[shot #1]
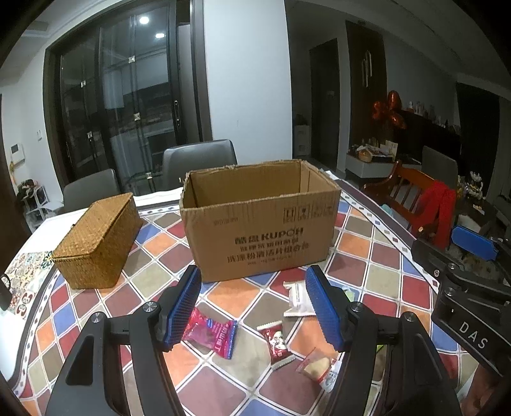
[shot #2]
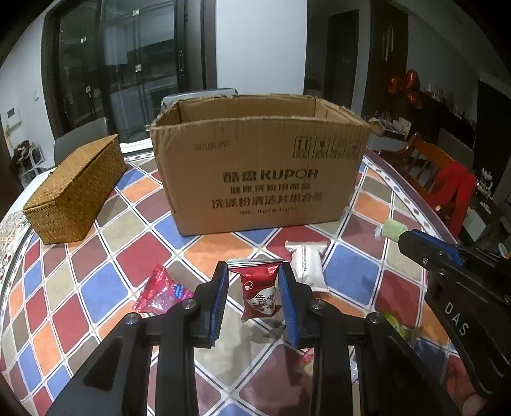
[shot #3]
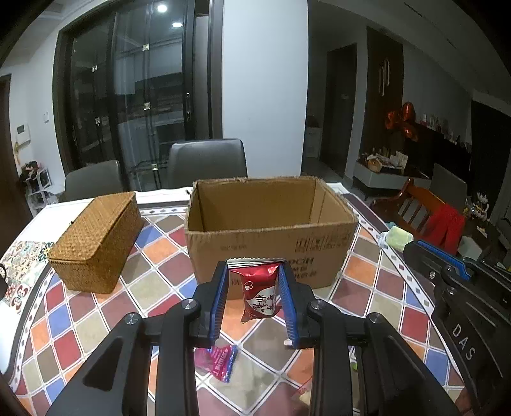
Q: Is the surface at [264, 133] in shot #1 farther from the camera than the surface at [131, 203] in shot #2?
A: Yes.
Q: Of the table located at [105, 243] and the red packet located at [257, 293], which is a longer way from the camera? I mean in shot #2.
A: The table.
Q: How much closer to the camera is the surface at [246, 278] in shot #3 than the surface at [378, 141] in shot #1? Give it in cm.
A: 205.6 centimeters.
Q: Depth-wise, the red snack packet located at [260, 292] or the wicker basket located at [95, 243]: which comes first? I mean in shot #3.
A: The red snack packet.
